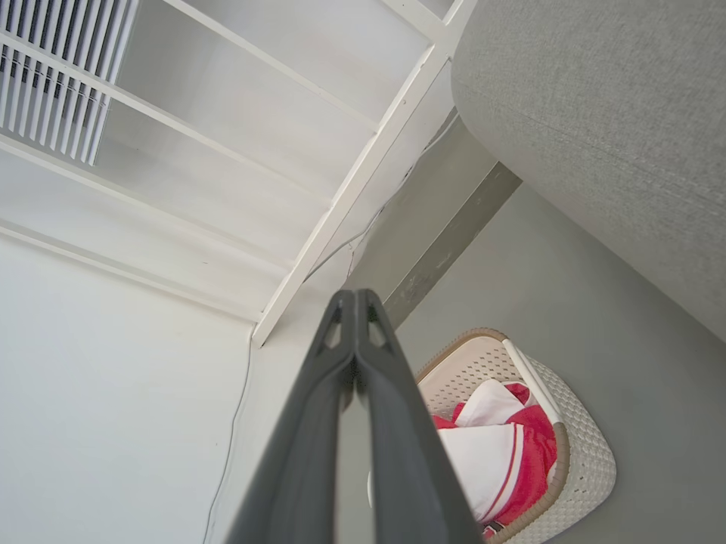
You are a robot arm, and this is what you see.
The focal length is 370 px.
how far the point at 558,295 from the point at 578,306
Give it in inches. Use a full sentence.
The 3D distance between the point at 558,295 and the point at 578,306 comes to 1.4 inches.
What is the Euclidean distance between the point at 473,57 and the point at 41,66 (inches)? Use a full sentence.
A string stretched from the point at 473,57 to the point at 41,66 would measure 33.5 inches.
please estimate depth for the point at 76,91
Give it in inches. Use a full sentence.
The camera sees the point at 76,91 at a depth of 28.8 inches.
